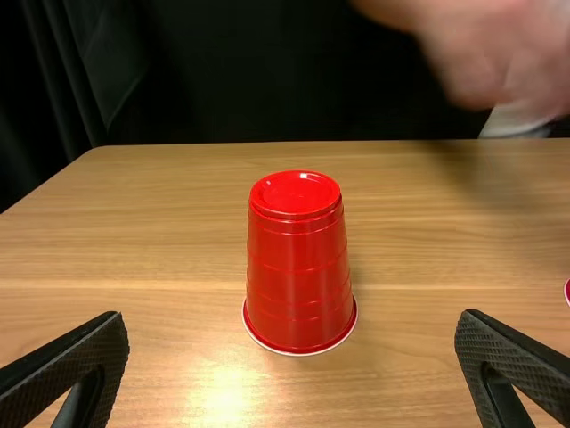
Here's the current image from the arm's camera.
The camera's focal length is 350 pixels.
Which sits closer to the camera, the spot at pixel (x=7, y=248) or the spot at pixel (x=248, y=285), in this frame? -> The spot at pixel (x=248, y=285)
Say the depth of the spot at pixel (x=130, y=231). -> 40.0 cm
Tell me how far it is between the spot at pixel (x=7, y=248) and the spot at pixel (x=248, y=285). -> 31.0 cm
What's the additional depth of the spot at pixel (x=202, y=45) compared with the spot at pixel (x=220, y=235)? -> 20.8 cm
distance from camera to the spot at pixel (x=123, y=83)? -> 63.1 cm
